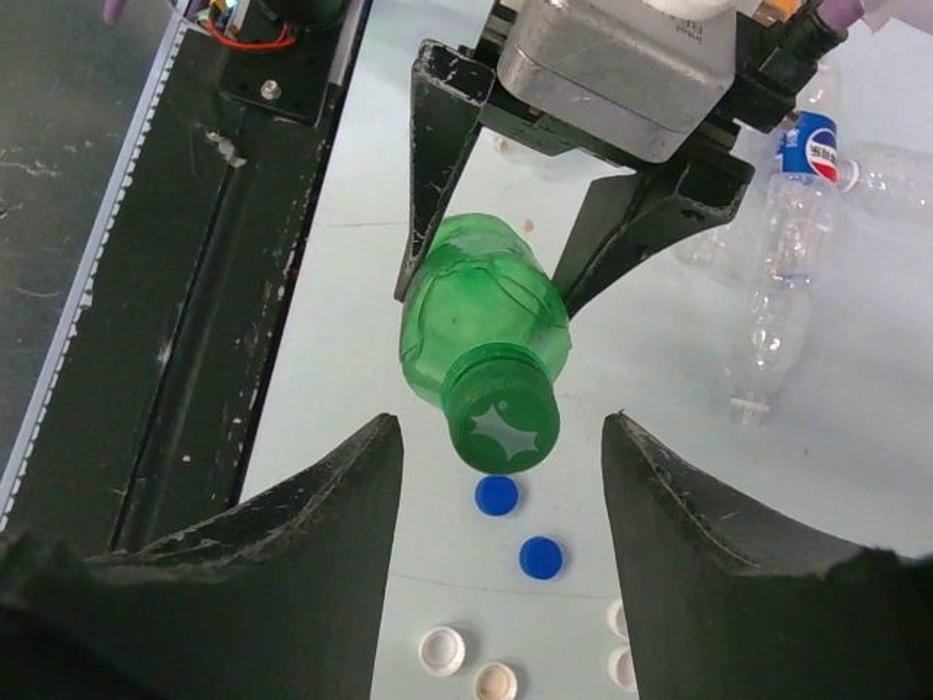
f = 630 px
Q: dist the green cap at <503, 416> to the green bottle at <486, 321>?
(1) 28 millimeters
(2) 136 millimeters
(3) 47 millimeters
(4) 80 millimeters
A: (3) 47 millimeters
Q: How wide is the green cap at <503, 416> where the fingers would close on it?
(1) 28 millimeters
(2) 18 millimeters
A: (1) 28 millimeters
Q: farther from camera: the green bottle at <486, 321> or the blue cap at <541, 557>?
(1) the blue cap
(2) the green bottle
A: (1) the blue cap
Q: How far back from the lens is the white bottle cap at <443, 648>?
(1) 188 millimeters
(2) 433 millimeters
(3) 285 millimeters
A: (2) 433 millimeters
